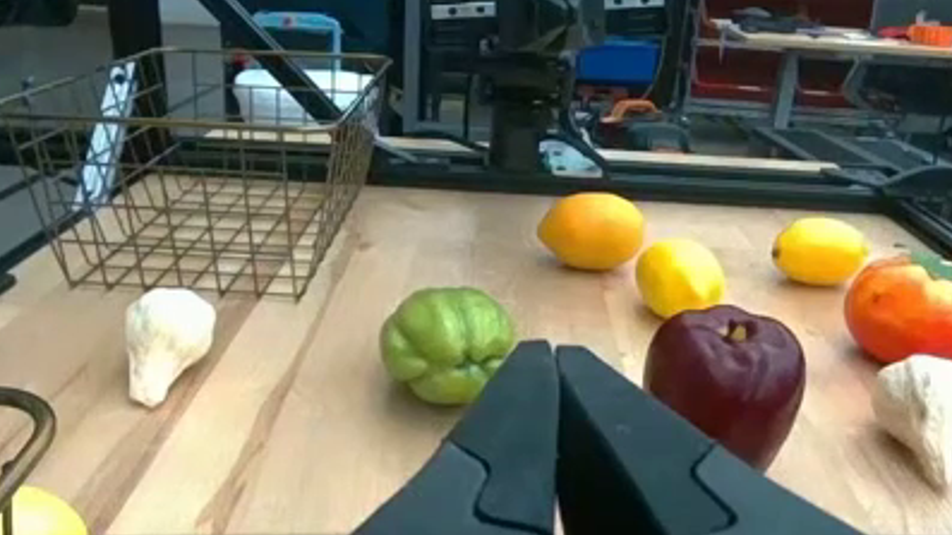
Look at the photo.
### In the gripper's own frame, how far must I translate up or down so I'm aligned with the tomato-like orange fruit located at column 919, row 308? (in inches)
Down by 5.5 in

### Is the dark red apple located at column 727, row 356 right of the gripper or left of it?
Right

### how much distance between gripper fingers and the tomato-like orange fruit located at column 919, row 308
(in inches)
About 16.5 in

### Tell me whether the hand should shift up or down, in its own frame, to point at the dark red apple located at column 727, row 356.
Down

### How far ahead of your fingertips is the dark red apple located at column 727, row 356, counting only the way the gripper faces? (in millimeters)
About 197 mm

